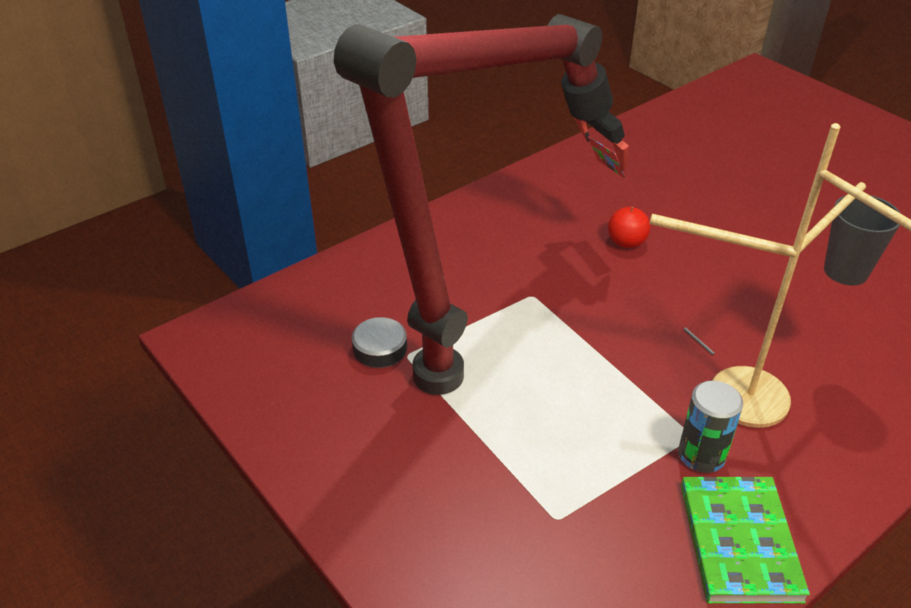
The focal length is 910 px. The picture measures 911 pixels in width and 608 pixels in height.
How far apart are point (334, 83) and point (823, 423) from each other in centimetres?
225.3

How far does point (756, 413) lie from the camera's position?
4.340 feet

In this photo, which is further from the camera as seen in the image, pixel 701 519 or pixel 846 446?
pixel 846 446

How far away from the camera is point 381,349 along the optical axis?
138.9 centimetres

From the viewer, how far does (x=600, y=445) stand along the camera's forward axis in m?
1.295

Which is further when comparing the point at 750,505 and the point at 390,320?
the point at 390,320

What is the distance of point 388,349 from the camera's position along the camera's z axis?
4.558 feet

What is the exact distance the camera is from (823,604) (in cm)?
200.0

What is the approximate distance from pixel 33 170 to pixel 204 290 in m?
0.662

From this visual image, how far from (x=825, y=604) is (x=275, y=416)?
4.452 ft

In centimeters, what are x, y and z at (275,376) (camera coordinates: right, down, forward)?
(-27.4, 11.1, 139.5)

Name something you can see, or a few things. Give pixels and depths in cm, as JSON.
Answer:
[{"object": "card", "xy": [606, 156], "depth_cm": 152.7}]

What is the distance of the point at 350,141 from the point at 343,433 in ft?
7.132

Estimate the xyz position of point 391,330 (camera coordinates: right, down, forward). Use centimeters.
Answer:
(-10.0, 4.2, 142.1)

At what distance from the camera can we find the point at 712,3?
3373mm

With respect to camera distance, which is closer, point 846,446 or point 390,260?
point 846,446

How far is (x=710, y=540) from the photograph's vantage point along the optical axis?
1.157 metres

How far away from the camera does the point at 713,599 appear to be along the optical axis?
3.643 feet
